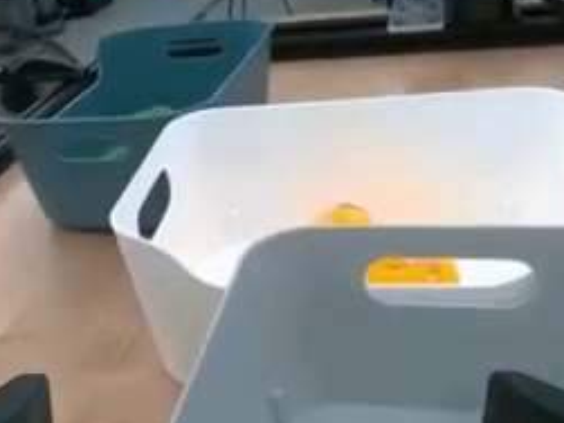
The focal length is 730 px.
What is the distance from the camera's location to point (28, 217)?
18.94 inches

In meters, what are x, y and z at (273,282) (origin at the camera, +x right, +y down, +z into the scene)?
(-0.004, 0.025, 0.259)

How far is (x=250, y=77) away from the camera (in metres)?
0.490

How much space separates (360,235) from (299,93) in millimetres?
402

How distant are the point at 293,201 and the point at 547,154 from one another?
0.416ft

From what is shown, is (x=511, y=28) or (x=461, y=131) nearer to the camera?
(x=461, y=131)

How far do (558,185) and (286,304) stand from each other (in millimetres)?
166

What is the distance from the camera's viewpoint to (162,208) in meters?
0.347

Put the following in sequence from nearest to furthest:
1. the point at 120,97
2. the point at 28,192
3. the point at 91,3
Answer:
the point at 28,192, the point at 120,97, the point at 91,3

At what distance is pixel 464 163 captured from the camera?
384 millimetres

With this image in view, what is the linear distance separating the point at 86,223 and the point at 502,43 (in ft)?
1.408

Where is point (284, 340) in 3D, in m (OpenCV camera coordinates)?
(0.000, 0.049, 0.273)

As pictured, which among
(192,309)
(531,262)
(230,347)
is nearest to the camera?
(230,347)

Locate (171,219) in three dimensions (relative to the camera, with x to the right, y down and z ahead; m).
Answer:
(-0.056, 0.004, 0.363)

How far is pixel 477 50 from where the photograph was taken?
693 millimetres

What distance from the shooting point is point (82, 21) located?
4731mm

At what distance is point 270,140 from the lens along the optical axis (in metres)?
0.389

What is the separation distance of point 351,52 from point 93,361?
0.472 m

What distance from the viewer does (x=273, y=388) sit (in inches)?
10.67

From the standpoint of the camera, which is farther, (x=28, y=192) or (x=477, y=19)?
(x=477, y=19)

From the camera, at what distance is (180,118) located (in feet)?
1.253

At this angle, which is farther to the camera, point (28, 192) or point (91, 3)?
point (91, 3)

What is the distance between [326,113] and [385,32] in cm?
36.0
